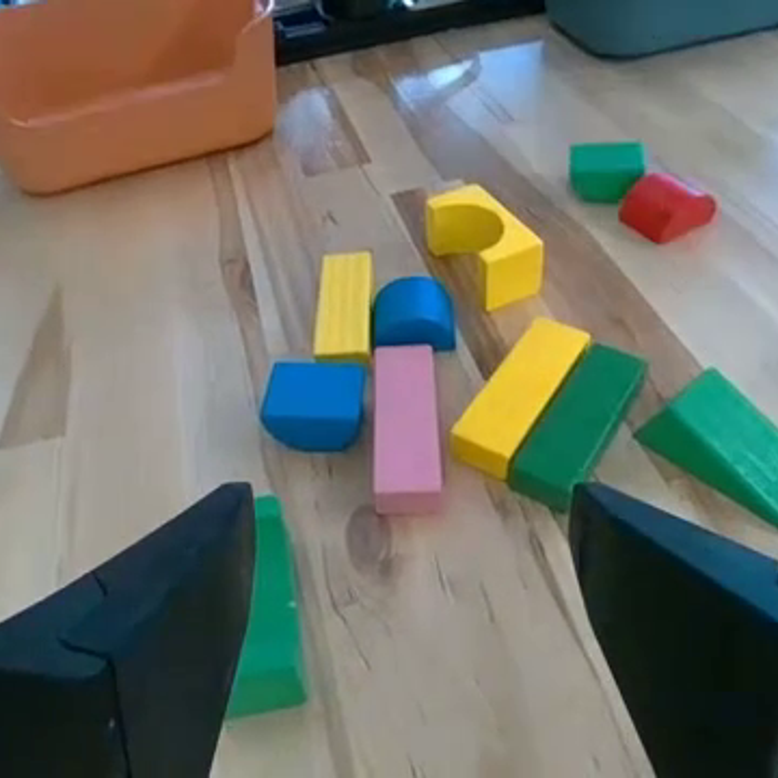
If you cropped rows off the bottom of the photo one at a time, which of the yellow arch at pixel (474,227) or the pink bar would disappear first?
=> The pink bar
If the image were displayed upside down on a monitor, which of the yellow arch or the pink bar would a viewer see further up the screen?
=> The pink bar
